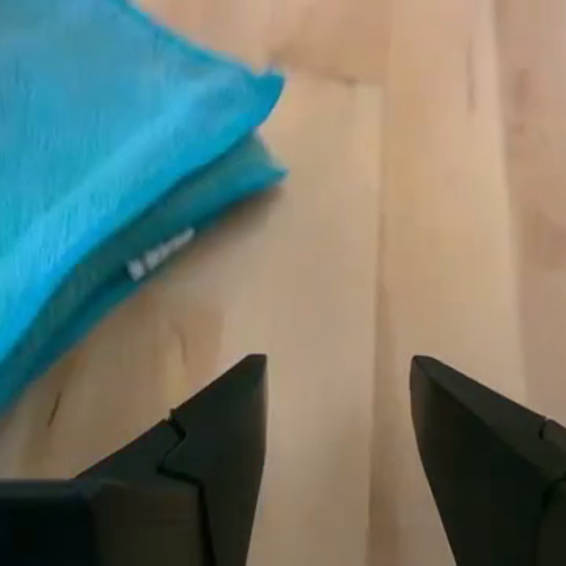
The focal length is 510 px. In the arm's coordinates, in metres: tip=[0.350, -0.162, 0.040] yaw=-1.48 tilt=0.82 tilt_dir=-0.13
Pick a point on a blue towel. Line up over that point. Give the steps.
Blue towel: pixel (22, 147)
Where the gripper would land: (306, 406)
Offset right in the picture ≈ -0.078 m
Offset up in the picture ≈ 0.057 m
Picture right, in the arm's axes = (cos(yaw), sin(yaw)) = (cos(-1.48), sin(-1.48)) = (0.091, -0.996)
Picture up, in the arm's axes = (-sin(yaw), cos(yaw)) = (0.996, 0.091)
Move = offset right × picture right + offset up × picture up = -0.078 × (0.091, -0.996) + 0.057 × (0.996, 0.091) = (0.050, 0.083) m
Target = tip + move = (0.350, -0.162) + (0.050, 0.083) = (0.400, -0.079) m
Distance to move = √(0.050² + 0.083²) = 0.097 m
Lined up before the move (within 0.02 m)? 0.097 ≥ 0.02, so no
